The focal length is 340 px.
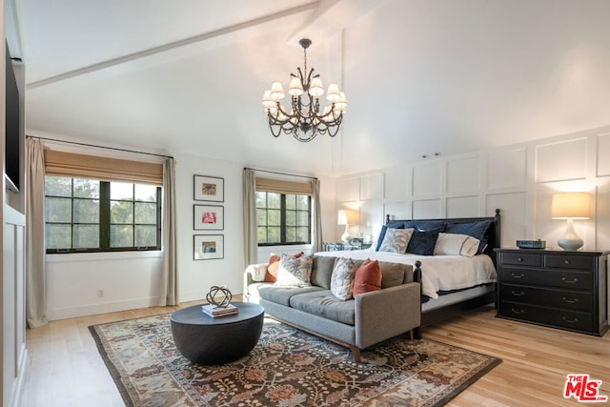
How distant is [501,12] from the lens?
3059 millimetres

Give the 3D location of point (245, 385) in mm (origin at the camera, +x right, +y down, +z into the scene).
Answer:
(-432, 1319, 2496)

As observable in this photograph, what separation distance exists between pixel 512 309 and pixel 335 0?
3.94 m

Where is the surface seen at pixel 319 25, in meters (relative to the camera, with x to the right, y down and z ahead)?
(0.14, -1.72, 3.32)

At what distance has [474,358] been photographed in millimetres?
2943

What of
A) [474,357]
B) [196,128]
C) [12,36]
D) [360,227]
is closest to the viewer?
[12,36]

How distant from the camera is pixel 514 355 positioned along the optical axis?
305cm

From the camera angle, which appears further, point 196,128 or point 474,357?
point 196,128

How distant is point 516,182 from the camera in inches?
183

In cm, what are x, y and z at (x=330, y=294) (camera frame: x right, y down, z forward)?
(27, 96, 365)

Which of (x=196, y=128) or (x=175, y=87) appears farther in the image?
(x=196, y=128)

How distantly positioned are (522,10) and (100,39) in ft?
11.6

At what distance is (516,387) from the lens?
246 cm

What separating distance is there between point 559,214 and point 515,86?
1539 mm

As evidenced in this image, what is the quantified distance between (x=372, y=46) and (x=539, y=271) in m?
3.19

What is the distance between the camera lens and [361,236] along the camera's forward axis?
659 centimetres

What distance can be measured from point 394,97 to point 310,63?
118cm

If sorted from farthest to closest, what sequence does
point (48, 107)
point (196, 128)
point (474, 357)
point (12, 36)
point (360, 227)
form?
point (360, 227), point (196, 128), point (48, 107), point (474, 357), point (12, 36)

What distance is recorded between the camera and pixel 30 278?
12.9 feet

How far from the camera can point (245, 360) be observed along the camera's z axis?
293cm

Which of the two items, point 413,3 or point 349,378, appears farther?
point 413,3

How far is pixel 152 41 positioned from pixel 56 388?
2802mm

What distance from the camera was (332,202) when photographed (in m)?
7.21
